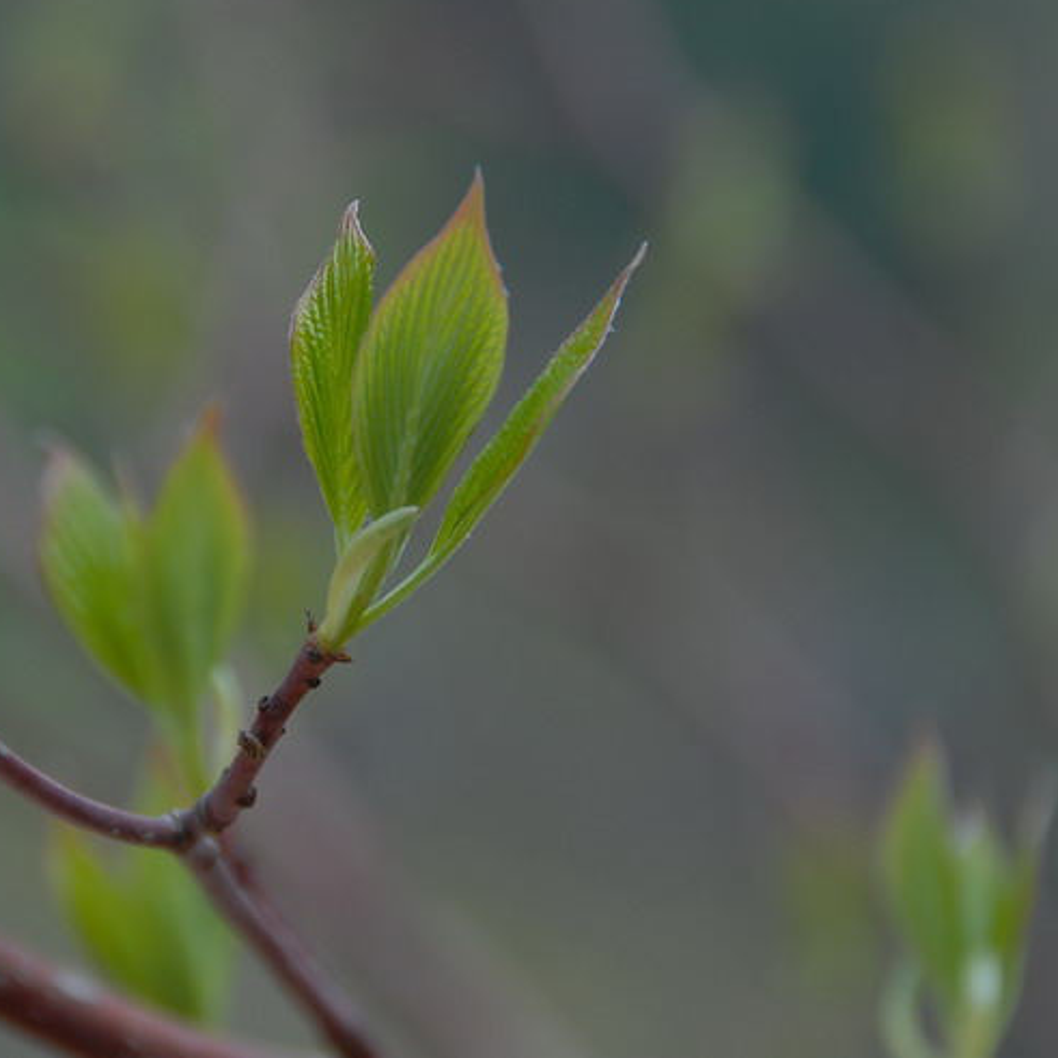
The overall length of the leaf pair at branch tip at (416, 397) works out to 4.4 cm.
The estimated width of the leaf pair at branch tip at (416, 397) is 2.3 cm.
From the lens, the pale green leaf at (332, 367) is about 23.1 cm away.
